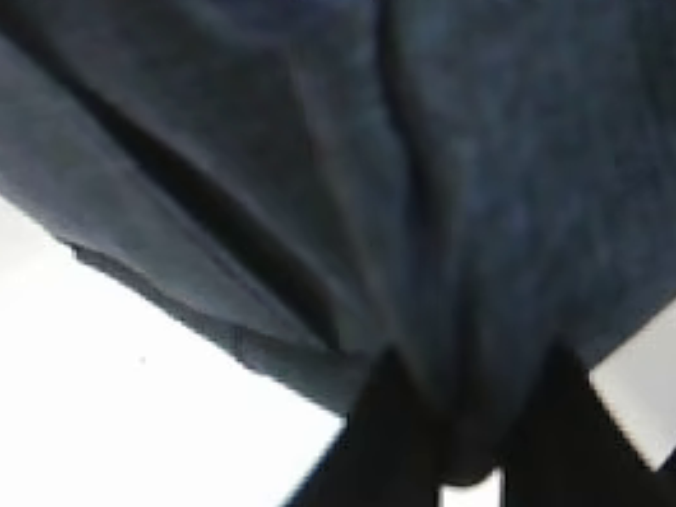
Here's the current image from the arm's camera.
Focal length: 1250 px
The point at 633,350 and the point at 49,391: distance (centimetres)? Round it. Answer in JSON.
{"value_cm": 13}
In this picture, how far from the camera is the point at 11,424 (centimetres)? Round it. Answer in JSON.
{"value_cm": 27}
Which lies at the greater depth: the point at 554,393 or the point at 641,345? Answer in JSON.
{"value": "point at 641,345"}
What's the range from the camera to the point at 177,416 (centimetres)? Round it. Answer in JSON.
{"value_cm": 28}
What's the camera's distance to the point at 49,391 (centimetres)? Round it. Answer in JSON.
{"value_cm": 27}
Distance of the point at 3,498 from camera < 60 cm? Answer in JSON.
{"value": true}
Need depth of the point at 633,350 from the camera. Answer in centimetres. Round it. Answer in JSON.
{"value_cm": 30}
